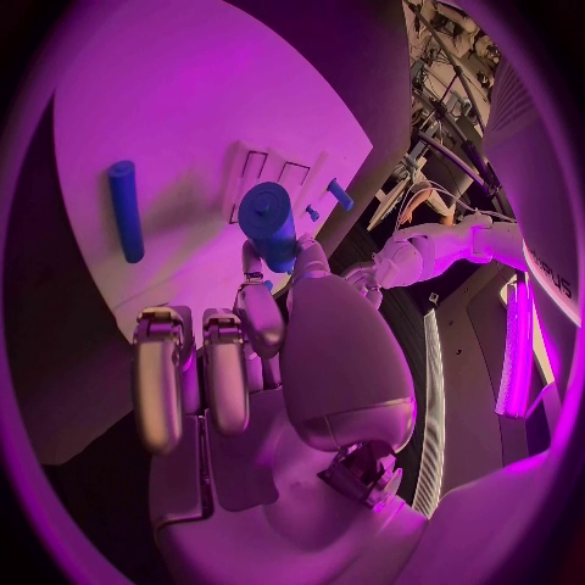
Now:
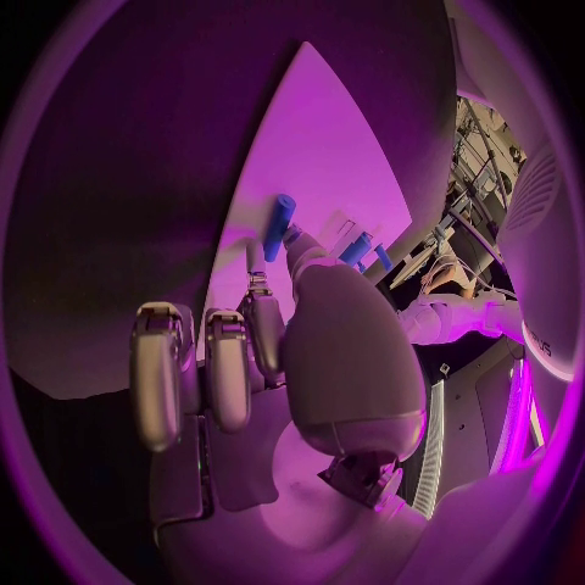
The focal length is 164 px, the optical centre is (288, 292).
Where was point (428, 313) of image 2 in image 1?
[406, 250]
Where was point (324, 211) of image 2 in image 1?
[212, 155]
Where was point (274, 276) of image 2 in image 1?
[186, 263]
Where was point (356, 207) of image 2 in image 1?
[270, 134]
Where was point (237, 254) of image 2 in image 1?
[115, 263]
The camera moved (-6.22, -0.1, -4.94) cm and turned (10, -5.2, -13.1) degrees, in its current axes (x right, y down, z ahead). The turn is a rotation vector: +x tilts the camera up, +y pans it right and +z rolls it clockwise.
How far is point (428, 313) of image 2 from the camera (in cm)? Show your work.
In image 1: (406, 250)
Lens distortion: too large to triangulate
Depth: about 33.8 cm
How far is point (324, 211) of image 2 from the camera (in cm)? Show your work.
In image 1: (212, 155)
Lens distortion: too large to triangulate
Depth: about 15.3 cm
